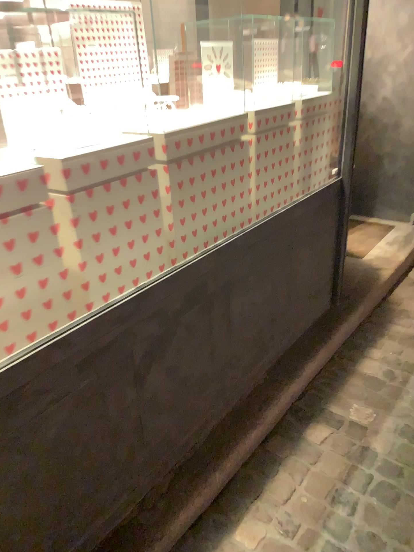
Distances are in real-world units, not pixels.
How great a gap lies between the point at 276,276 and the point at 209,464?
2.50 feet

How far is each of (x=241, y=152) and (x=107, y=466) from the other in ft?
4.09

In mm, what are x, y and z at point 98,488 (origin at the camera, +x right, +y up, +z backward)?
(-301, -590, -1284)

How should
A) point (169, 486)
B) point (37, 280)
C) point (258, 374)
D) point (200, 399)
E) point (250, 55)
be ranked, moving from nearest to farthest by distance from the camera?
point (37, 280) → point (169, 486) → point (200, 399) → point (258, 374) → point (250, 55)

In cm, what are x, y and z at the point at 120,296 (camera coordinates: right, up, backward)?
(-23, -5, -123)

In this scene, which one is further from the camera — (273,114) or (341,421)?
(273,114)

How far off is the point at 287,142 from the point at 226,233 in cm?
63

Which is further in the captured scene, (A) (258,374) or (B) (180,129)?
(A) (258,374)

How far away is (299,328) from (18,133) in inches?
59.0

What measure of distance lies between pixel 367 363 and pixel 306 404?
0.44m

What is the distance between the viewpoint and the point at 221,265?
154 cm

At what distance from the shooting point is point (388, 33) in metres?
3.19

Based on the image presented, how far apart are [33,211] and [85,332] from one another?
13.0 inches

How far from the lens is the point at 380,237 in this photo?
332cm

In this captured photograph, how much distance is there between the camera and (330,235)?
2249mm

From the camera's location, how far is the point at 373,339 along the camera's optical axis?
7.83 ft

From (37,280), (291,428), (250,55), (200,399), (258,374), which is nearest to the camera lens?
(37,280)

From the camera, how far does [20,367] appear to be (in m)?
0.98

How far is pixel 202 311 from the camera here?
4.94 ft

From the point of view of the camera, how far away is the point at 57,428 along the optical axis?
3.63 feet

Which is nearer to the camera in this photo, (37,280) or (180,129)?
(37,280)

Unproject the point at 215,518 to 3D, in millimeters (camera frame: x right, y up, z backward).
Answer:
(27, -773, -1474)

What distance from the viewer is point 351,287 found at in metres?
2.63
